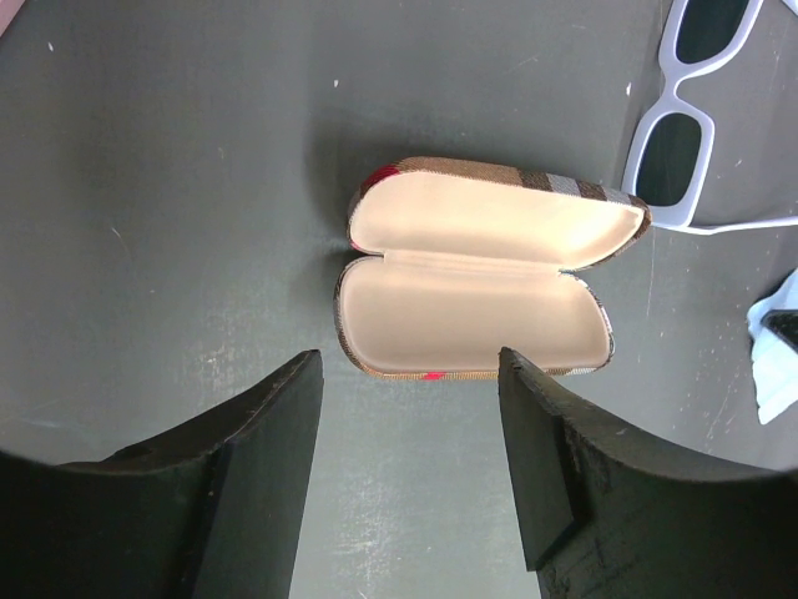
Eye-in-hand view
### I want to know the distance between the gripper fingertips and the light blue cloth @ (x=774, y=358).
411 millimeters

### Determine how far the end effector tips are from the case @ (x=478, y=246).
126 millimeters

